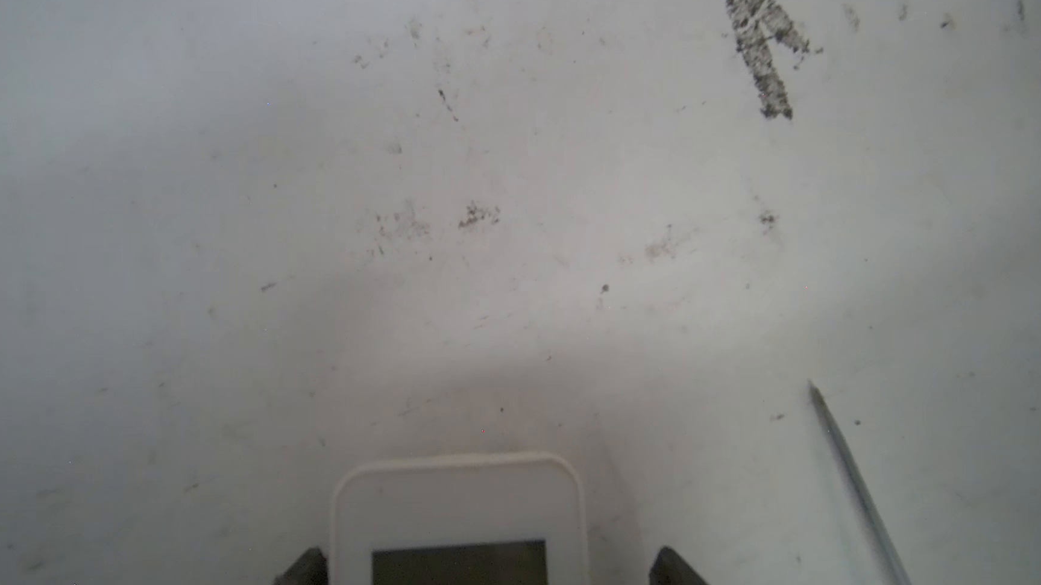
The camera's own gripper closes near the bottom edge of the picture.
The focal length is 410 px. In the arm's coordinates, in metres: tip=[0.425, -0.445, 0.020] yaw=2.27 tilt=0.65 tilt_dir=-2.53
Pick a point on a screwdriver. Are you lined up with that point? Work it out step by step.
Screwdriver: at (889, 553)
Spot straight below the gripper: (481, 560)
Offset right in the picture ≈ 0.104 m
Offset up in the picture ≈ 0.000 m
Picture right, in the arm's axes = (cos(yaw), sin(yaw)) = (cos(2.27), sin(2.27)) = (-0.644, 0.765)
Picture up, in the arm's axes = (-sin(yaw), cos(yaw)) = (-0.765, -0.644)
Move = offset right × picture right + offset up × picture up = 0.104 × (-0.644, 0.765) + 0.000 × (-0.765, -0.644) = (-0.067, 0.080) m
Target = tip + move = (0.425, -0.445) + (-0.067, 0.080) = (0.358, -0.365) m
Distance to move = √((-0.067)² + 0.080²) = 0.104 m
Lined up (within 0.02 m)? 0.104 ≥ 0.02, so no
